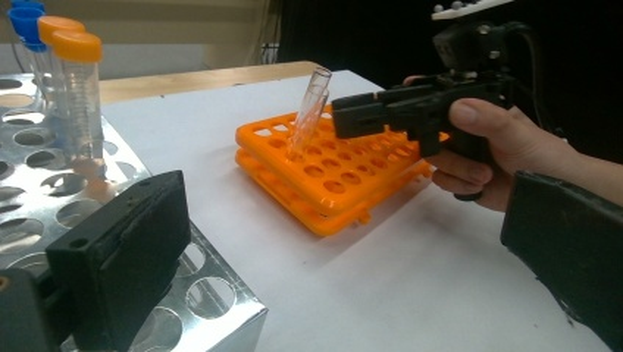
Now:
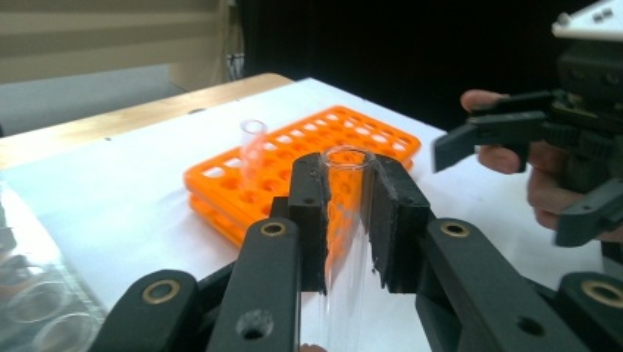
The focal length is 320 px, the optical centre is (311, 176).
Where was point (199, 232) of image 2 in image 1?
[241, 185]
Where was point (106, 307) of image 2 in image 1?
hidden
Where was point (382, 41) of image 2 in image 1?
[418, 47]
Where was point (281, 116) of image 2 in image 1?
hidden
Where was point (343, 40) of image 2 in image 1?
[379, 41]
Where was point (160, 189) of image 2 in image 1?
[208, 145]
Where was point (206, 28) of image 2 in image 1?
[246, 14]
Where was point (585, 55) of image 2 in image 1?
moved
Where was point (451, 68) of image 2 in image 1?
hidden
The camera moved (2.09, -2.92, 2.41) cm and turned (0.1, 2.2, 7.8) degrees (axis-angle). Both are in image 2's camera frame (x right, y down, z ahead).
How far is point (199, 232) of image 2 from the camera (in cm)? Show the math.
Match in image 1: (241, 185)
Lens distortion: small
Without the rotation = (241, 185) rotated by (-0.1, -2.2, -7.8) degrees = (230, 196)
Parallax in y = 196 − 232 = -36 px
Pixels from centre = 196 − 176 = 20 px
Depth = (focal length × move down − pixels from centre × move ahead) / parallax = (320 × (-2.92) − 20 × 2.41) / (-36) = (-934.4 − 48.2) / (-36) = -982.6 / (-36) = 27.3 cm
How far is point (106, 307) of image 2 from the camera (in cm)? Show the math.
Match in image 1: hidden, so can't triangulate
Depth by eye ≈ 20.8 cm
